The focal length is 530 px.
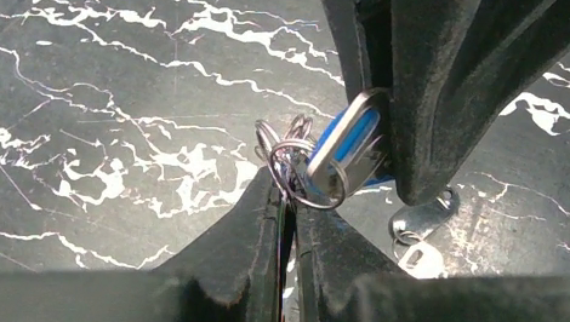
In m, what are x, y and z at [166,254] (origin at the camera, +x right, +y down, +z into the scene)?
(-0.069, 0.054, 0.312)

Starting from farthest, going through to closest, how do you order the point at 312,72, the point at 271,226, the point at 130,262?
the point at 312,72 > the point at 130,262 > the point at 271,226

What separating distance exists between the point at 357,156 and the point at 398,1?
3.6cm

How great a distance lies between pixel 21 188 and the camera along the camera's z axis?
326 millimetres

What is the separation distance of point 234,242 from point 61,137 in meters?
0.281

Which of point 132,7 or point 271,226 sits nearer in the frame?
point 271,226

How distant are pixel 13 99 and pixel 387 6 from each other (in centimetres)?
32.4

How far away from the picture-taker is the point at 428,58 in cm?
7.7

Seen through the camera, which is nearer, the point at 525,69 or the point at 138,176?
the point at 525,69

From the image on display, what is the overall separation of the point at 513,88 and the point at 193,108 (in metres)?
0.258

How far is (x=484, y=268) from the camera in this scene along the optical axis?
0.308 metres

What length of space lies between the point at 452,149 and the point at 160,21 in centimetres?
29.5

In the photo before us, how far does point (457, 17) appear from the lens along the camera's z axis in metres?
0.068

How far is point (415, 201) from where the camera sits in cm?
11.8

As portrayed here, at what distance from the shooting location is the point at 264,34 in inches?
14.07

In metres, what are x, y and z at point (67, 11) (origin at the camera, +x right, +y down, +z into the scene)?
(-0.154, -0.106, 0.365)

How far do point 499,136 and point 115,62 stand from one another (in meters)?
0.257

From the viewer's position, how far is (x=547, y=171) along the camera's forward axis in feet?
1.068

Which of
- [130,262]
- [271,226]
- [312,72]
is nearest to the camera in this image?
[271,226]

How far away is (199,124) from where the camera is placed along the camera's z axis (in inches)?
13.28

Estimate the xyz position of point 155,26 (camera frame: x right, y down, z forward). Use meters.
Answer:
(-0.090, -0.094, 0.360)

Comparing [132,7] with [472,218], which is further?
[132,7]

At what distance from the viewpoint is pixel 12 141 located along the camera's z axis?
33.5 cm
